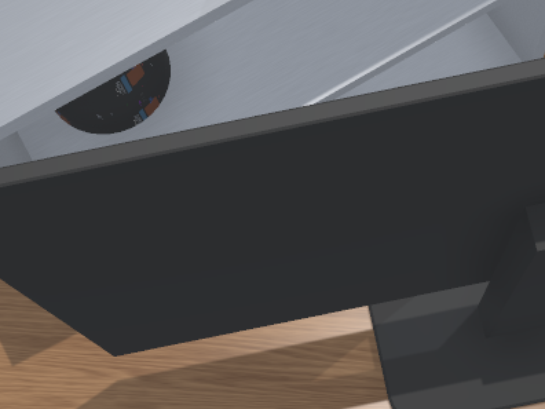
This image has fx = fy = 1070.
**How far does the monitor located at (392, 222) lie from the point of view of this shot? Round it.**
Approximately 56 centimeters.

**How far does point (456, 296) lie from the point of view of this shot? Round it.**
Approximately 83 centimeters.

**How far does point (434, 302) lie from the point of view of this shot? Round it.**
Approximately 83 centimeters.

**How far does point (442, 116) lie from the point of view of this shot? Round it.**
Approximately 42 centimeters.

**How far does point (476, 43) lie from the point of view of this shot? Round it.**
Approximately 89 centimeters.

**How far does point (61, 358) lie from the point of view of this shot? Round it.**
Approximately 85 centimeters.

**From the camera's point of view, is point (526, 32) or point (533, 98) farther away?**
Point (526, 32).

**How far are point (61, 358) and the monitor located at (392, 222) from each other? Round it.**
Best guess: 39 centimeters.

